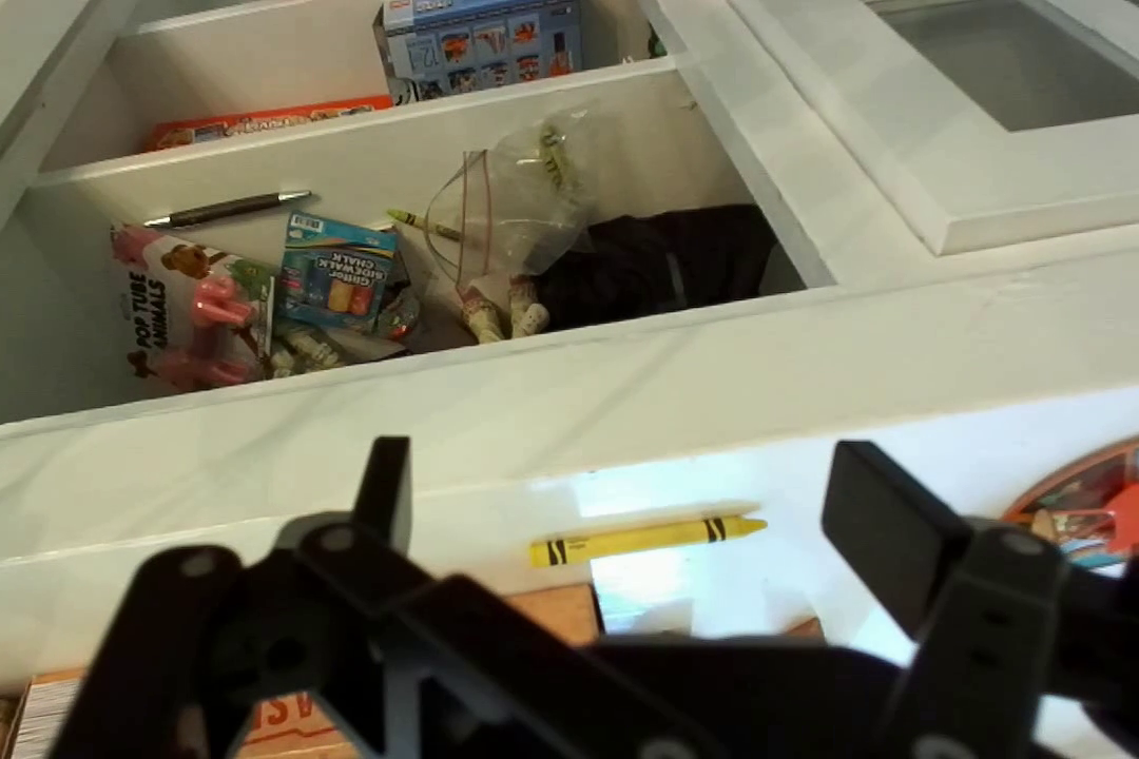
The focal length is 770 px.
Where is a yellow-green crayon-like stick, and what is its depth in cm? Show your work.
Pixel: (570, 549)
Opposite edges: (531, 555), (766, 521)
Span in pixels = √((766 - 531)² + (555 - 521)²) = 237 px
Physical span ≈ 8.9 cm
Distance = focal length · physical span / span in pixels = 770 · 8.9 / 237 = 28.9 cm
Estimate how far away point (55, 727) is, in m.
0.319
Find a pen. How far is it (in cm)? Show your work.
Pixel: (240, 207)
Opposite edges: (146, 226), (310, 192)
Span in pixels = √((310 - 146)² + (226 - 192)²) = 167 px
Physical span ≈ 13.6 cm
Distance = focal length · physical span / span in pixels = 770 · 13.6 / 167 = 62.7 cm
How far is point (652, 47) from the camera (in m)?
0.830
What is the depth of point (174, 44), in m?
0.806
